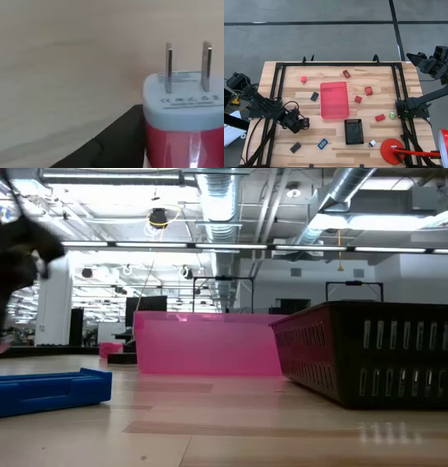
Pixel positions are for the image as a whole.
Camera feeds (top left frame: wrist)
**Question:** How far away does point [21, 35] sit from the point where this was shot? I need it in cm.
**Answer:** 10.4 cm.

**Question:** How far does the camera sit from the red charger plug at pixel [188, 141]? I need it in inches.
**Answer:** 3.2 in.

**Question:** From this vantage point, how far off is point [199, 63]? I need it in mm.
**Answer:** 127 mm.

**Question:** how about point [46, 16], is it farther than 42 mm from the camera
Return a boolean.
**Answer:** True

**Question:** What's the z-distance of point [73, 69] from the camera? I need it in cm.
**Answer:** 11.4 cm.

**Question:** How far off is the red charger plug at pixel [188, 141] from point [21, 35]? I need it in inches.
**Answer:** 2.8 in.

